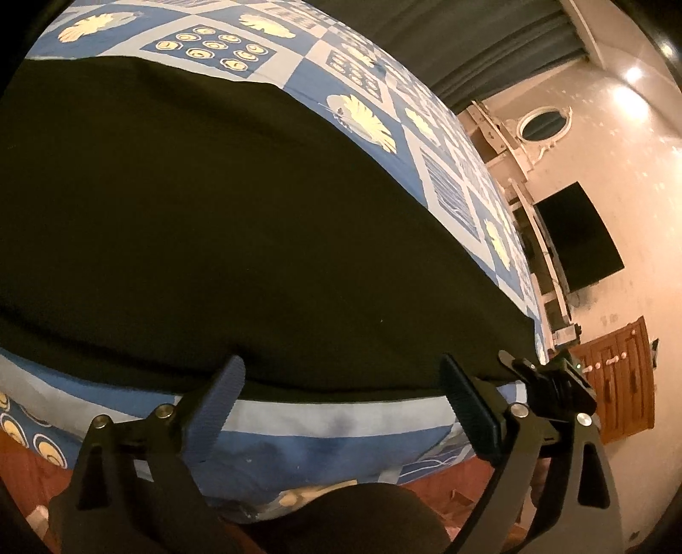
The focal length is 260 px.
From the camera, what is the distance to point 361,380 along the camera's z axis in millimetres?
154

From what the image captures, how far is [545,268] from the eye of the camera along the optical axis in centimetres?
143.3

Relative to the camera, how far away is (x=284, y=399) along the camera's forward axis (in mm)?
123

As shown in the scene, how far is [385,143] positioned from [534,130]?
2.968m

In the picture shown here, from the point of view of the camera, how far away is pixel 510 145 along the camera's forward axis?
1.871 m

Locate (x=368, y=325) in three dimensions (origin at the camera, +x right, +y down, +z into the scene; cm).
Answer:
(1.8, 2.7, 17.1)

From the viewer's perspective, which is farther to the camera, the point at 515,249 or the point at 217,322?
the point at 515,249

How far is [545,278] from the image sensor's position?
1418 mm

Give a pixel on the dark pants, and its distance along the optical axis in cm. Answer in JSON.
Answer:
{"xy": [192, 222], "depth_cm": 11.8}

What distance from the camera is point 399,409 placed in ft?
0.564

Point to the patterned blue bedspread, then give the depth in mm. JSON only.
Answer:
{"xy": [362, 124], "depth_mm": 313}

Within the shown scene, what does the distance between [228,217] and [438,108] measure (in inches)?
50.71

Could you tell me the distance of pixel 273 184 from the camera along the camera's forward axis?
16.1 cm

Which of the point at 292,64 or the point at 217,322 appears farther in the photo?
the point at 292,64

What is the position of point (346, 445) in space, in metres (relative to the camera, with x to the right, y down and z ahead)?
(0.003, 0.097, 0.137)

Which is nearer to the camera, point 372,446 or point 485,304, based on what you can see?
point 372,446

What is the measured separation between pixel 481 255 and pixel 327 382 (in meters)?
0.395

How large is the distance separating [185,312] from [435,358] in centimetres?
19.2

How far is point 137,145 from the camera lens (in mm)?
105
